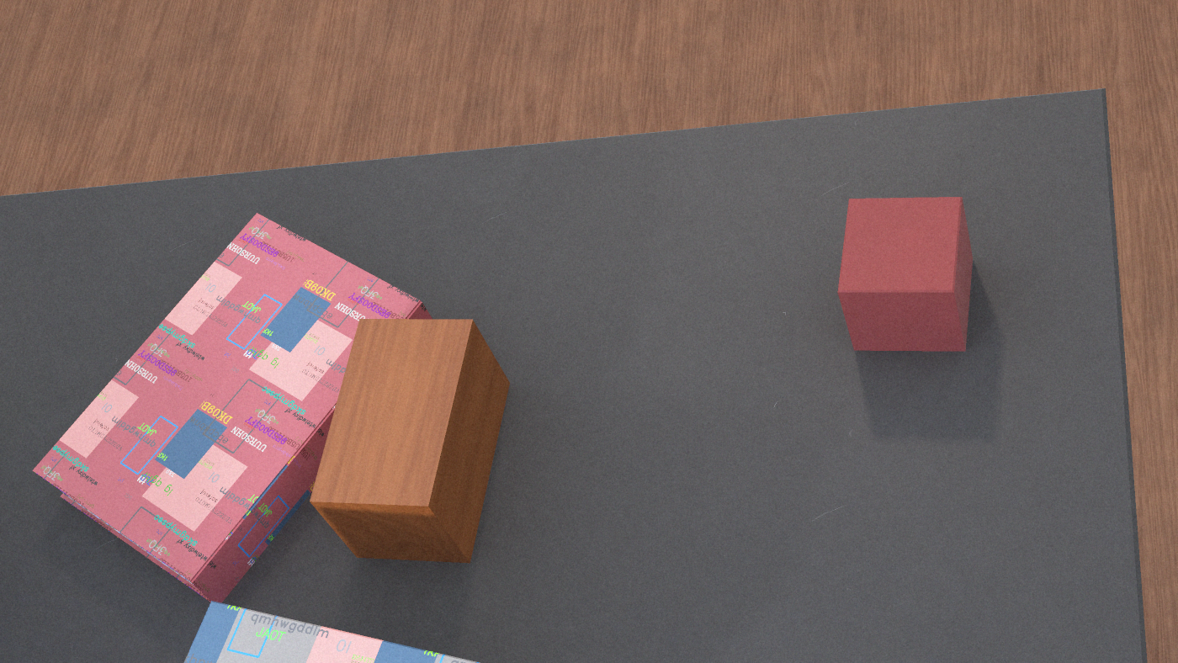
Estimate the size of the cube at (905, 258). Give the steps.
True size ≈ 7.0 cm
Edge pixels: (904, 350), (906, 197)
Size in pixels = √((906 - 904)² + (350 - 197)²) = 153 px
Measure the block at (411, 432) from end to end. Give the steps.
True size ≈ 11.4 cm
Edge pixels: (384, 558), (437, 319)
Size in pixels = √((437 - 384)² + (558 - 319)²) = 245 px
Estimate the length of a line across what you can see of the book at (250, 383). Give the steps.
True size ≈ 17.6 cm
Edge pixels: (124, 540), (349, 262)
Size in pixels = √((349 - 124)² + (540 - 262)²) = 358 px
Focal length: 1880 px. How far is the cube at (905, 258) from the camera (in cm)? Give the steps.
Depth = focal length · true size / size in pixels = 1880 · 7.0 / 153 = 86.0 cm
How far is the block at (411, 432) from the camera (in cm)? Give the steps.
Depth = focal length · true size / size in pixels = 1880 · 11.4 / 245 = 87.5 cm
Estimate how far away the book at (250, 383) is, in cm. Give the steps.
Depth = focal length · true size / size in pixels = 1880 · 17.6 / 358 = 92.4 cm
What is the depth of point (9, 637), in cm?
91.9
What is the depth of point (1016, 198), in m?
0.900
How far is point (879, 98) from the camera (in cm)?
193.1
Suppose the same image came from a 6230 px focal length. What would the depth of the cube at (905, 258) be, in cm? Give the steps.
Depth = focal length · true size / size in pixels = 6230 · 7.0 / 153 = 285.0 cm
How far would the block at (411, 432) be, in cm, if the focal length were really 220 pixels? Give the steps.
Depth = focal length · true size / size in pixels = 220 · 11.4 / 245 = 10.2 cm
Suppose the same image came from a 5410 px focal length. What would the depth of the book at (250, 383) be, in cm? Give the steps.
Depth = focal length · true size / size in pixels = 5410 · 17.6 / 358 = 266.0 cm
